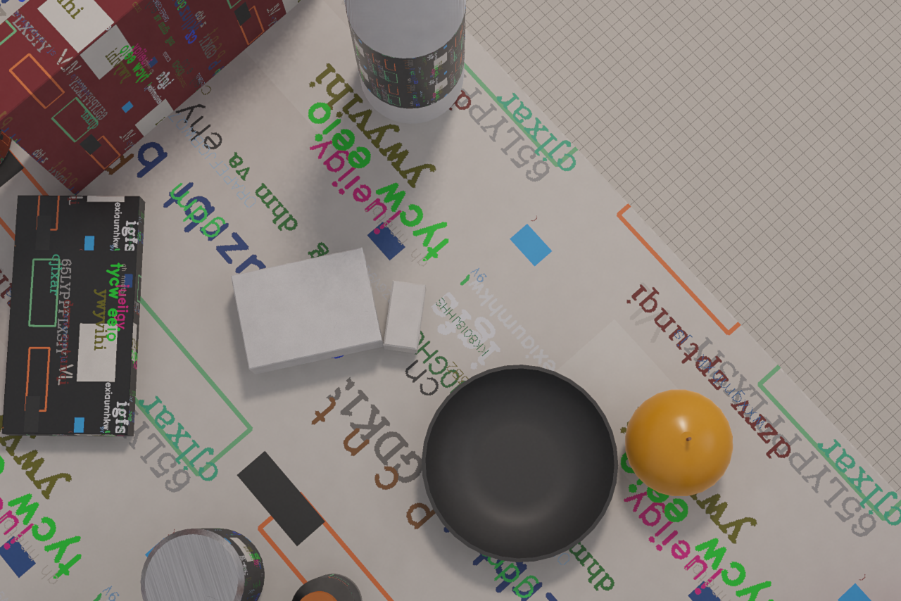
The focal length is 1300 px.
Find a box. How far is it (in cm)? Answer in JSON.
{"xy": [74, 316], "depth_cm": 104.6}
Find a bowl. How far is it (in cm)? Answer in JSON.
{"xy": [519, 463], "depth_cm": 104.3}
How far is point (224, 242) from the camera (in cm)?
107.8
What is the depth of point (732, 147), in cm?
187.8
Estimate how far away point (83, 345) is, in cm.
104.2
